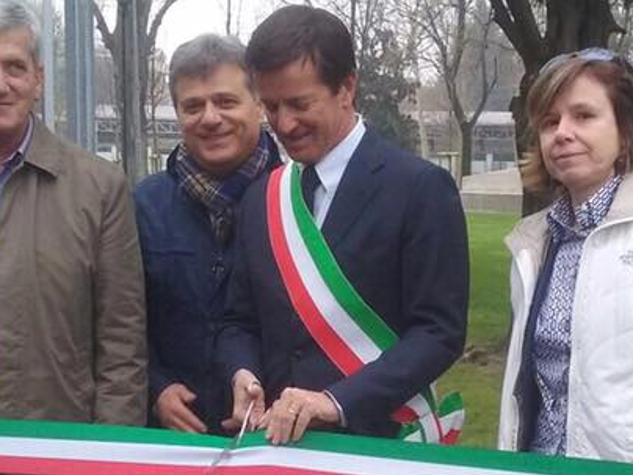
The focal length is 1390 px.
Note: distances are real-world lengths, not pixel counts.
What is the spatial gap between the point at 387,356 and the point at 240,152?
766 millimetres

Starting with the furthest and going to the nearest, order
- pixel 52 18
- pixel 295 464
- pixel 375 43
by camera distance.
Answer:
pixel 375 43, pixel 52 18, pixel 295 464

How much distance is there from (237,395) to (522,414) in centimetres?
62

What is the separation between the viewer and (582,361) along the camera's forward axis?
266 centimetres

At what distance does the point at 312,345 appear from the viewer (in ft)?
9.83

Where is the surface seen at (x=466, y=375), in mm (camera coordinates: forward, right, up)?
(10891, 1180, -1085)

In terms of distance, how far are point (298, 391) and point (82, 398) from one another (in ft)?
2.14

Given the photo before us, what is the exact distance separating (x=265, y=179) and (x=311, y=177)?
0.65 feet

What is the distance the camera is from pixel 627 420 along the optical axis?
2.60 metres

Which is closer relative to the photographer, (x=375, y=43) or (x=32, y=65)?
(x=32, y=65)

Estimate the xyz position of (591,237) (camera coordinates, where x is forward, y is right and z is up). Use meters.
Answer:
(2.71, 0.54, 0.00)

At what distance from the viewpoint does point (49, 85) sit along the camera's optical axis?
516cm

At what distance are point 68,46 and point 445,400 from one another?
9.51 feet

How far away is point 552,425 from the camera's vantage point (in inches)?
110

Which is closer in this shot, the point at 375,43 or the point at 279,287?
the point at 279,287

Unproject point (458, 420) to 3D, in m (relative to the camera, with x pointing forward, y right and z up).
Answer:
(3.16, 0.32, -0.42)

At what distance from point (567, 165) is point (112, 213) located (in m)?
1.14

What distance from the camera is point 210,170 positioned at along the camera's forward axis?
343cm

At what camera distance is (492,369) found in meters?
11.1

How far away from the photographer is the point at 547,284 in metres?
2.82

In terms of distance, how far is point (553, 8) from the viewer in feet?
33.5

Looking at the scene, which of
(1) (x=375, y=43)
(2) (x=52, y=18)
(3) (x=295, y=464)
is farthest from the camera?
(1) (x=375, y=43)
